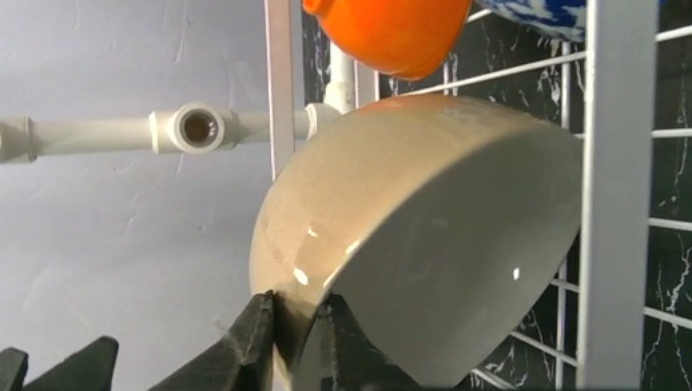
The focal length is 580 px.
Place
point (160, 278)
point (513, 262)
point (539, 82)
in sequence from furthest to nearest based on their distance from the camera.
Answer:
point (160, 278) → point (539, 82) → point (513, 262)

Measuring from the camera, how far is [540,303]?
0.28 metres

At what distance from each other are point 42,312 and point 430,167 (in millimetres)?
647

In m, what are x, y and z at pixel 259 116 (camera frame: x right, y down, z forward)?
(-0.069, -0.062, 0.468)

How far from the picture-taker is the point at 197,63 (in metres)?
0.67

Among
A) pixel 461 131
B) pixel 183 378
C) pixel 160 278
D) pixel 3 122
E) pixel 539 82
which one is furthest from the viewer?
pixel 160 278

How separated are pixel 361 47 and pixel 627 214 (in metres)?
0.19

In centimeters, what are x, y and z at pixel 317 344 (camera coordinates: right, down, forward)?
(-0.7, 3.6, 13.7)

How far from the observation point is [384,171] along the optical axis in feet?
0.46

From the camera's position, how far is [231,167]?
0.70 m

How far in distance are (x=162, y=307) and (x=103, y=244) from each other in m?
0.10

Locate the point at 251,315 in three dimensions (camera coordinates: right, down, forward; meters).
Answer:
(-0.020, 0.026, 0.122)

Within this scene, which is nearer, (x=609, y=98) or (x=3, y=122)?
(x=609, y=98)

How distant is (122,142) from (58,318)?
32.9cm

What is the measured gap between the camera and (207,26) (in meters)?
0.67

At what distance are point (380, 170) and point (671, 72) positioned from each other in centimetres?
13.8

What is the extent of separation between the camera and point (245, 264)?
28.10 inches

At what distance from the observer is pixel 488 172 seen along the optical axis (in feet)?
0.50

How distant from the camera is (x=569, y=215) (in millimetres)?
191

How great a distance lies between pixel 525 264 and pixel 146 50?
1.864 ft

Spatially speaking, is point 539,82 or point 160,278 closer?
point 539,82

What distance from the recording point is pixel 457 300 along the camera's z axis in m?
0.19
